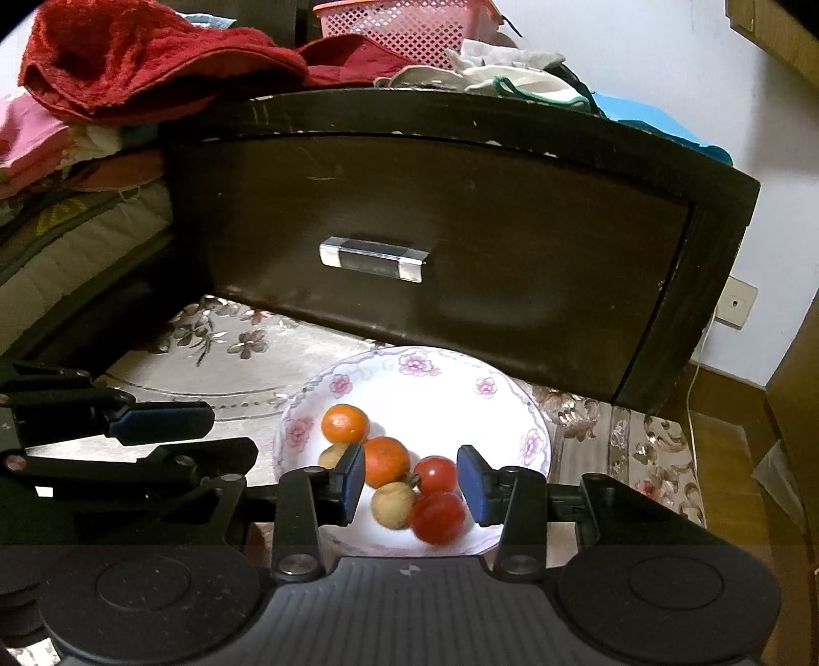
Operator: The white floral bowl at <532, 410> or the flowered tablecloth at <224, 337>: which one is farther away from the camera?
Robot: flowered tablecloth
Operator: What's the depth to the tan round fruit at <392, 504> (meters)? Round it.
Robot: 0.21
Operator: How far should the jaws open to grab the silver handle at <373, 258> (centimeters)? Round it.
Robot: 3
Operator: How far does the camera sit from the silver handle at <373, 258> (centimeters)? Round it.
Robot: 29
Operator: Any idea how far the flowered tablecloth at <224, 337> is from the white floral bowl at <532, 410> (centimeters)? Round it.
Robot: 31
